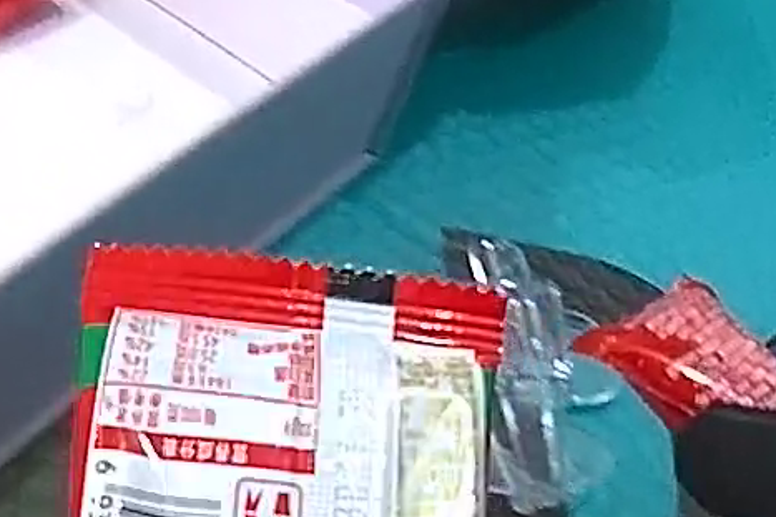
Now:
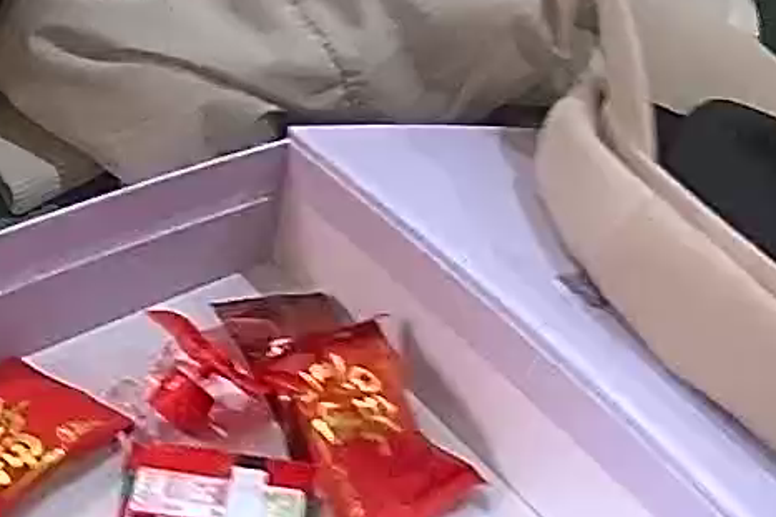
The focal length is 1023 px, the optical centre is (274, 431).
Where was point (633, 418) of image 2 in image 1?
out of view
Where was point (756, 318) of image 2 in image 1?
out of view
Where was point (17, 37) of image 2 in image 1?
out of view
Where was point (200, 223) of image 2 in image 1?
out of view
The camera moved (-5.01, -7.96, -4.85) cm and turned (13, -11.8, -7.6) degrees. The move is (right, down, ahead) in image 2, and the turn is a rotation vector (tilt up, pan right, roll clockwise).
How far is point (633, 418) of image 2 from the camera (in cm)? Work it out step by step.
In image 1: out of view, so can't triangulate
Depth by eye: about 28.4 cm
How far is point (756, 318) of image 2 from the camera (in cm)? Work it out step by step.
In image 1: out of view, so can't triangulate
Depth by eye: about 27.9 cm
